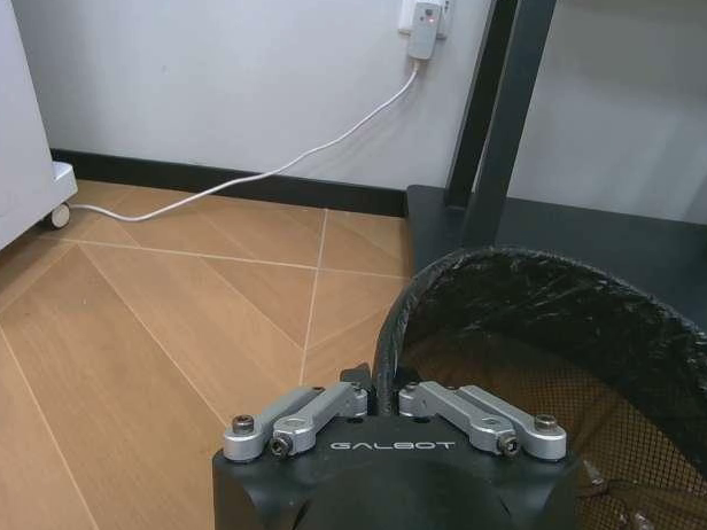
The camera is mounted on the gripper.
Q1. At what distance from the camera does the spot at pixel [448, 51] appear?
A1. I'd estimate 795mm.

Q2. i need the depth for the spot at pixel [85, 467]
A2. About 423mm from the camera.

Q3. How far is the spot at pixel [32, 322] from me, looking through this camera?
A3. I'd estimate 575mm.

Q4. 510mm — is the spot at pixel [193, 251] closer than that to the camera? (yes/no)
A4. No.

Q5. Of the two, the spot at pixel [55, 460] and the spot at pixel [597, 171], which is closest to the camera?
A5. I'd say the spot at pixel [55, 460].

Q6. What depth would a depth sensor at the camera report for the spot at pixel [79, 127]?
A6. 890mm.

